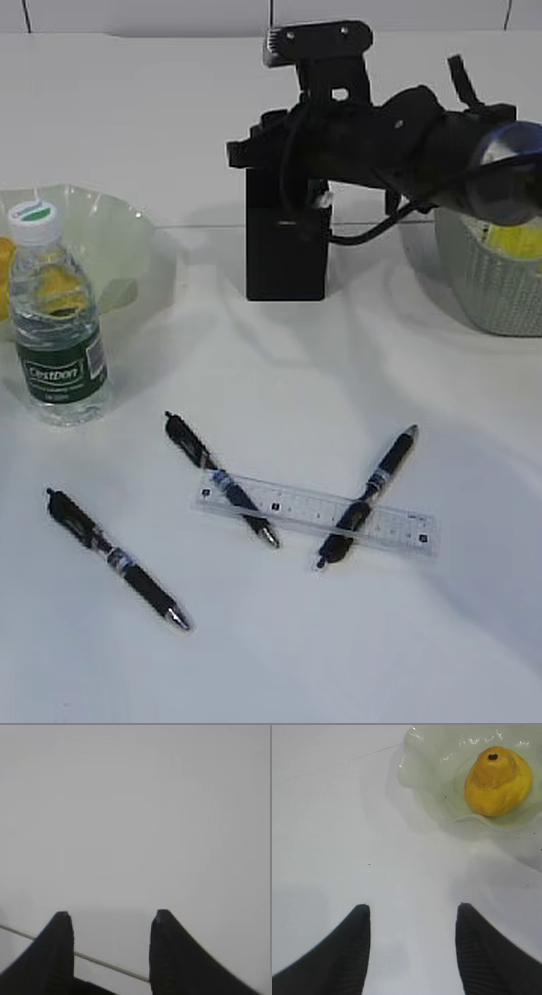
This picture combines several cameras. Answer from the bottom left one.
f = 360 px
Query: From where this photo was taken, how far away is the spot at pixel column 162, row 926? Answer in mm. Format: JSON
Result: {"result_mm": 104}
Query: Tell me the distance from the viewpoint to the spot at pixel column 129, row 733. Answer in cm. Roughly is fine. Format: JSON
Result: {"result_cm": 52}
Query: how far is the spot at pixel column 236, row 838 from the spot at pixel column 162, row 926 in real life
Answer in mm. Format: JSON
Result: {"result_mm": 262}
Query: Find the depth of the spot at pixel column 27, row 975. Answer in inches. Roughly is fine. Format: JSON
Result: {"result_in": 3}
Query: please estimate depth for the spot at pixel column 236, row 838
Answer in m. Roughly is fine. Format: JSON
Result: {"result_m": 0.35}
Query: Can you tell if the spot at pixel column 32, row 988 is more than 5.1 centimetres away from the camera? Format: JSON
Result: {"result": true}
